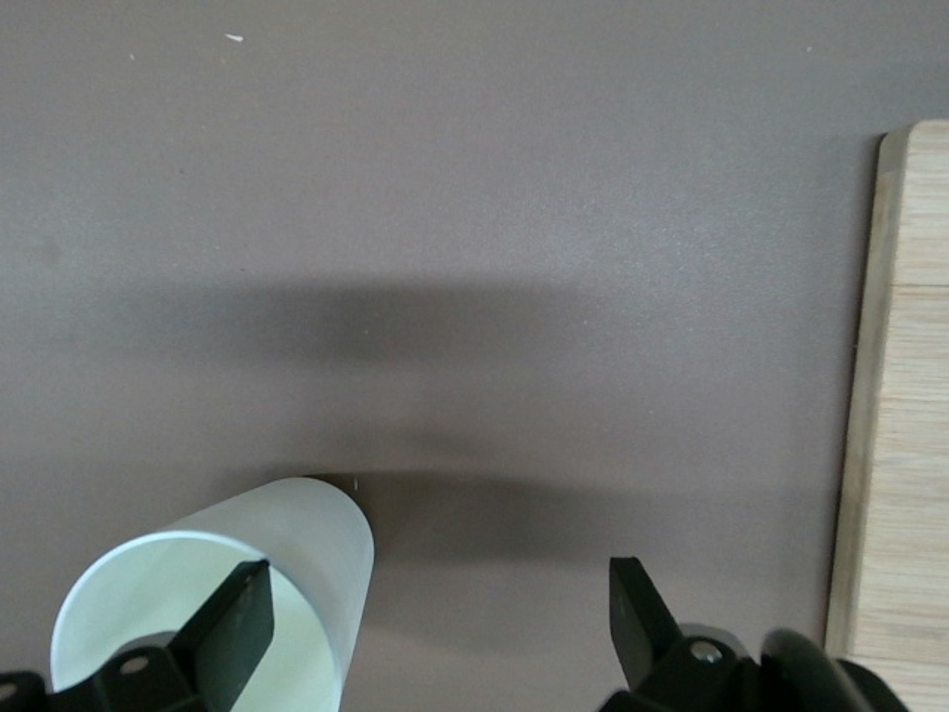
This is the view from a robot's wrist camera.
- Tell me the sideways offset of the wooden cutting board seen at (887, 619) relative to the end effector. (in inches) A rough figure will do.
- 6 inches right
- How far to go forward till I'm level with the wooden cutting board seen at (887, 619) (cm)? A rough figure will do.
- 3 centimeters
